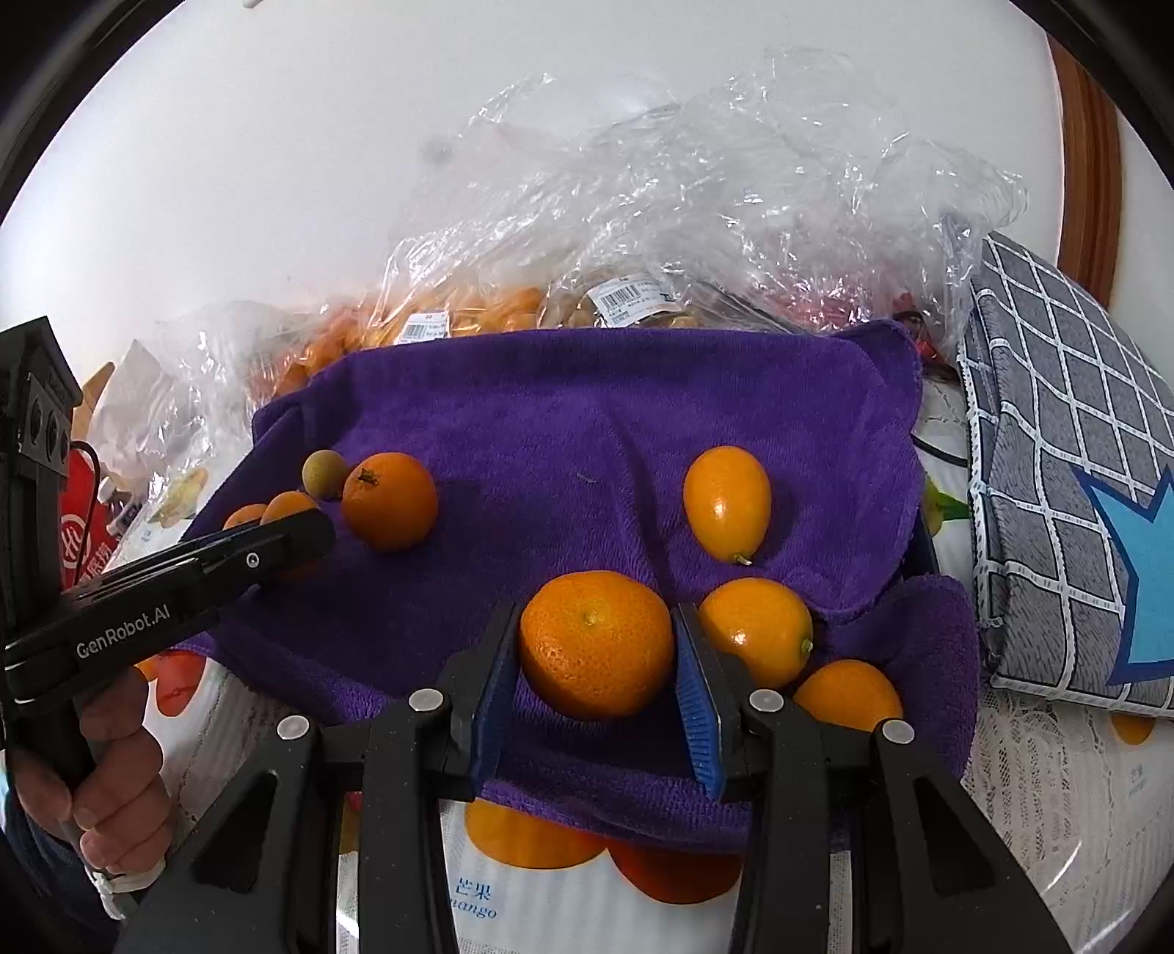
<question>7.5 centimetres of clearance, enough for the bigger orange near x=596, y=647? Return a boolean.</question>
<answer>true</answer>
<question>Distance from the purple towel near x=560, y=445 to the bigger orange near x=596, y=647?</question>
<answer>13.3 centimetres</answer>
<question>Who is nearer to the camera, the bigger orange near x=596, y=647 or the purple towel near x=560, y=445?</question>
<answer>the bigger orange</answer>
